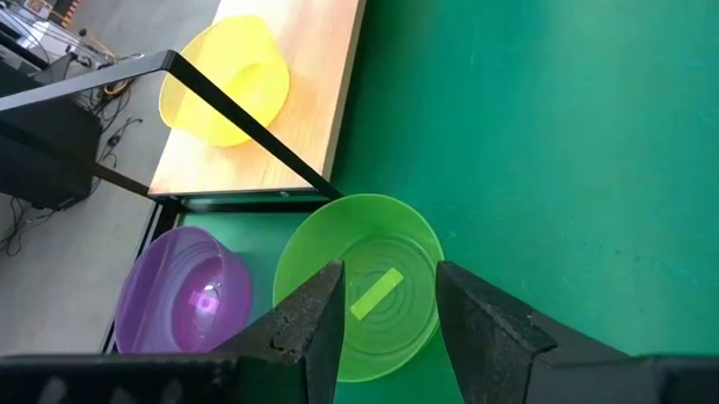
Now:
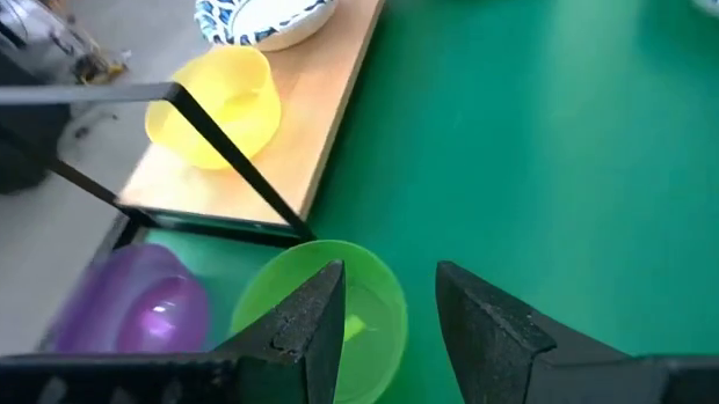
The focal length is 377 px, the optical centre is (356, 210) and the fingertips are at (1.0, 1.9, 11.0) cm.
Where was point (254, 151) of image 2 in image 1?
[268, 119]
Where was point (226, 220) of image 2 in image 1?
[253, 192]
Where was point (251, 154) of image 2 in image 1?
[266, 123]
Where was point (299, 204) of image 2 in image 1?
[321, 164]
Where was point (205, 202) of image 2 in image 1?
[230, 178]
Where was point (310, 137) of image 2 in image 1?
[322, 96]
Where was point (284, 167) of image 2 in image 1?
[300, 131]
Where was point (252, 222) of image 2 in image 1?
[277, 191]
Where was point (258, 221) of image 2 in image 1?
[282, 188]
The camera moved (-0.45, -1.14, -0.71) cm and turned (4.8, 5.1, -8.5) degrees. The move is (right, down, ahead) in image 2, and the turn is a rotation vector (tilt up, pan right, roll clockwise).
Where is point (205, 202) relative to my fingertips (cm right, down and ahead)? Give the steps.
In image 1: (230, 178)
Lens distortion: small
Corrected for the turn = (230, 178) rotated by (-4.8, -5.1, 8.5) degrees = (196, 188)
Parallax in y = 188 − 202 = -14 px
Pixels from centre = 188 − 210 = -22 px
Depth = (focal length × move down − pixels from centre × move ahead) ÷ parallax = (377 × (-1.14) − (-22) × (-0.71)) ÷ (-14) = (-429.78 − 15.62) ÷ (-14) = -445.4 ÷ (-14) = 31.8 cm
Right of the camera ≈ -12.9 cm
Down from the camera ≈ -0.8 cm
Offset = (right, down, depth) − fingertips = (-12.9, -0.8, 31.8) − (1.0, 1.9, 11.0) = (-13.9, -2.7, 20.8) cm
If I closed now, would that point be between the fingertips? no
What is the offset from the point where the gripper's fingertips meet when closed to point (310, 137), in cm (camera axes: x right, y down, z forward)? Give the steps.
In image 1: (322, 96)
Lens distortion: small
Corrected for the turn = (322, 96) rotated by (-4.8, -5.1, 8.5) degrees = (304, 122)
Parallax in y = 122 − 137 = -15 px
Pixels from centre = 122 − 210 = -88 px
Depth = (focal length × move down − pixels from centre × move ahead) ÷ parallax = (377 × (-1.14) − (-88) × (-0.71)) ÷ (-15) = (-429.78 − 62.48) ÷ (-15) = -492.26 ÷ (-15) = 32.8 cm
Right of the camera = (x − centre x) × depth ÷ focal length = (310 − 356) × 32.8 ÷ 377 = -4.0 cm
Down from the camera = (y − centre y) × depth ÷ focal length = (137 − 210) × 32.8 ÷ 377 = -6.4 cm
Offset = (right, down, depth) − fingertips = (-4.0, -6.4, 32.8) − (1.0, 1.9, 11.0) = (-5.0, -8.3, 21.8) cm
If I closed now, would that point be between the fingertips? no
